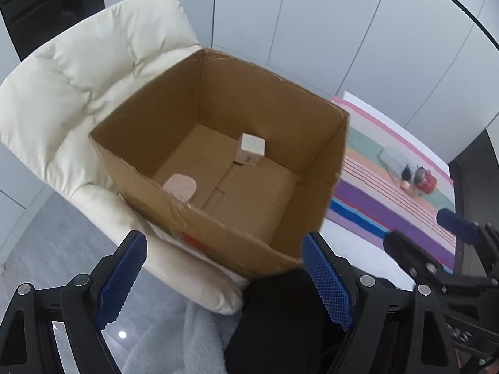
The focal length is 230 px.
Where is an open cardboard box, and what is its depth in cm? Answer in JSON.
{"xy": [272, 132], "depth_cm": 45.4}
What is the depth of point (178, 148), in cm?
50.9
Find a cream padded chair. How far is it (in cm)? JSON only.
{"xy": [86, 74], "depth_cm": 34.9}
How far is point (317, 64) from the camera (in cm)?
108.5
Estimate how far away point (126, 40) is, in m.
0.40
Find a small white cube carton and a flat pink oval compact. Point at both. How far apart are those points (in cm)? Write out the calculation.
Small white cube carton: at (249, 149), depth ≈ 45.5 cm
Flat pink oval compact: at (180, 185), depth ≈ 43.8 cm
Gap across the image ≈ 15.7 cm
Depth gap = 45.5 - 43.8 = 1.7 cm
Straight-line distance = sqrt(gap across the image^2 + depth gap^2) = sqrt(15.7^2 + 1.7^2) = 15.8 cm
